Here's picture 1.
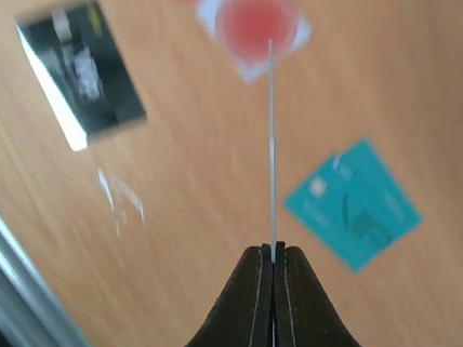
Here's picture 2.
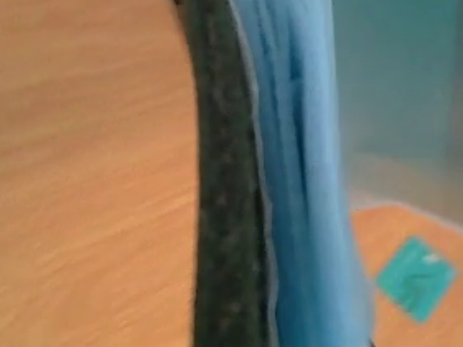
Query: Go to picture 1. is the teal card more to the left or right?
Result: right
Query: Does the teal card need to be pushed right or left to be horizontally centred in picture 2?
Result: left
